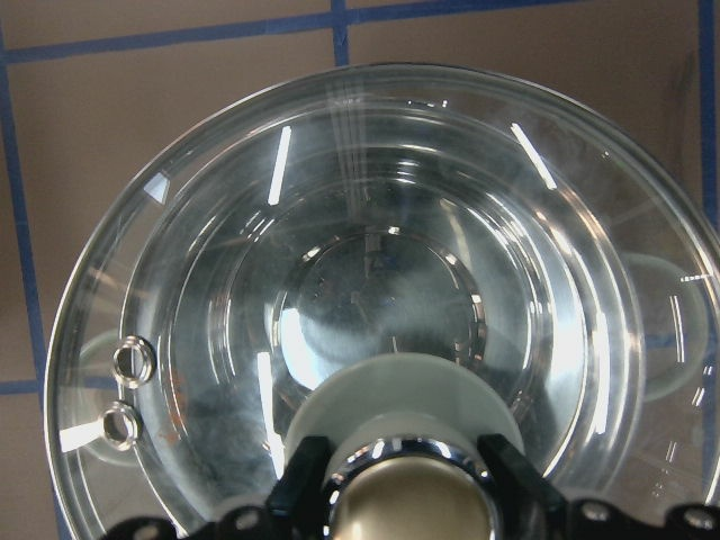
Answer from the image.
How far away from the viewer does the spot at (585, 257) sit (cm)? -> about 21.4 centimetres
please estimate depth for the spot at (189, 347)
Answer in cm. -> about 22.4 centimetres
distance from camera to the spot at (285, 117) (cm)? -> about 19.9 centimetres
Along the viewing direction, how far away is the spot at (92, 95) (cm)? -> about 36.4 centimetres
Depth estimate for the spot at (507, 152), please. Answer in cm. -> about 20.4 centimetres
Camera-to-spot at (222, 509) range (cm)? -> about 22.0 centimetres
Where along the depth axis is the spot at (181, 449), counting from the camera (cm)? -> about 21.9 centimetres
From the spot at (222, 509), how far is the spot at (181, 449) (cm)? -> about 3.1 centimetres
